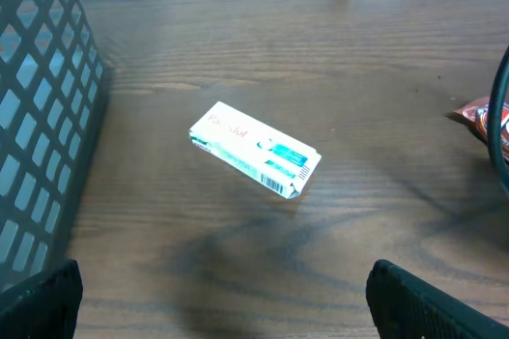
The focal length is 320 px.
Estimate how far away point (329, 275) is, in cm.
26.7
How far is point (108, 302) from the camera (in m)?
0.270
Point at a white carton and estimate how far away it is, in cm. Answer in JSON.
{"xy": [273, 158], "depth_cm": 30.1}
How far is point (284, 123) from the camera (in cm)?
35.7
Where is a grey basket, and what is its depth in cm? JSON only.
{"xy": [10, 100], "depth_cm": 20.4}
